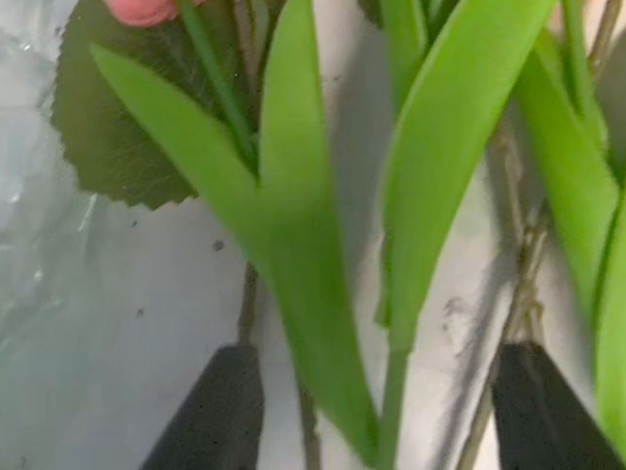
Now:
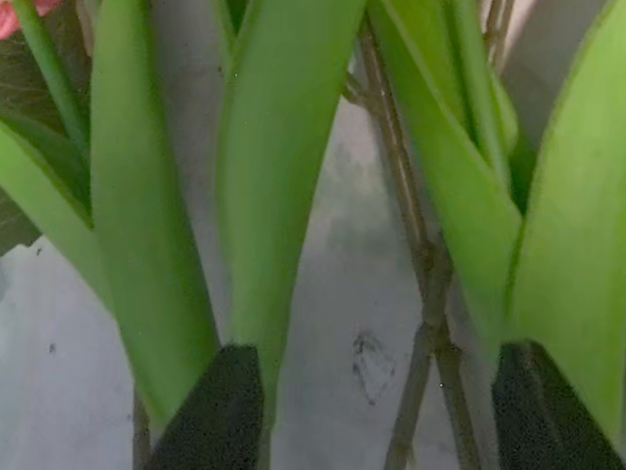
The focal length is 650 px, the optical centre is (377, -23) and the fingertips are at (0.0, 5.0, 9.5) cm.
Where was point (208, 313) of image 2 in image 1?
[340, 274]
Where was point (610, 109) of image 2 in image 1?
out of view
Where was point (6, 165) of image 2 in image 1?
[180, 134]
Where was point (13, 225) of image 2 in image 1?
[166, 185]
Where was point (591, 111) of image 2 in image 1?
out of view
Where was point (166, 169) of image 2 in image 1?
[324, 154]
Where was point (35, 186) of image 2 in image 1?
[210, 153]
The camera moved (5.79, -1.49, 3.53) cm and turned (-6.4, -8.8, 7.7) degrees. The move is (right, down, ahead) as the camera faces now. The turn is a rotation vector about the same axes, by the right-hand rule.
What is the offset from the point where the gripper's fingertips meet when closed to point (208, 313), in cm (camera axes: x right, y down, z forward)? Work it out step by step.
In image 1: (340, 274)
Lens distortion: small
Corrected for the turn = (340, 274) rotated by (6.4, 8.8, -7.7) degrees = (473, 188)
Shift in x = 473 − 208 = 265 px
Pixels from centre = 473 − 377 = 96 px
Depth = (focal length × move right − pixels from centre × move ahead) / shift = (650 × 5.79 − 96 × 3.53) / 265 = (3763.5 − 338.88) / 265 = 3424.62 / 265 = 12.9 cm
Right of the camera ≈ -3.3 cm
Down from the camera ≈ 6.2 cm
Offset = (right, down, depth) − fingertips = (-3.3, 6.2, 12.9) − (0.0, 5.0, 9.5) = (-3.3, 1.2, 3.4) cm
Between the fingers? no
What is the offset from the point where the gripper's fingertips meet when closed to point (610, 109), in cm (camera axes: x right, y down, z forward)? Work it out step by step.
In image 1: out of view, so can't triangulate
Estimated depth ≈ 10.3 cm
Right of the camera = (x − centre x) × depth / focal length = (610 − 377) × 10.3 / 650 = 3.7 cm
Down from the camera = (y − centre y) × depth / focal length = (109 − (-23)) × 10.3 / 650 = 2.1 cm
Offset = (right, down, depth) − fingertips = (3.7, 2.1, 10.3) − (0.0, 5.0, 9.5) = (3.7, -2.9, 0.8) cm
Between the fingers? no
